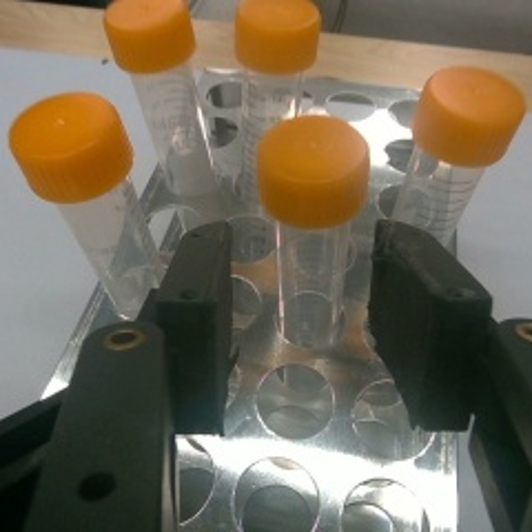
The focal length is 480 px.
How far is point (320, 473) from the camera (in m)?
0.107
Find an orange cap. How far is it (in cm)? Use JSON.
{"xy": [69, 147], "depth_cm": 8.5}
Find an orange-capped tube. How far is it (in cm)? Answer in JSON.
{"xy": [473, 103], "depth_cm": 9.4}
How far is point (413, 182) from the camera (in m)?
0.107
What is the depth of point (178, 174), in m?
0.146
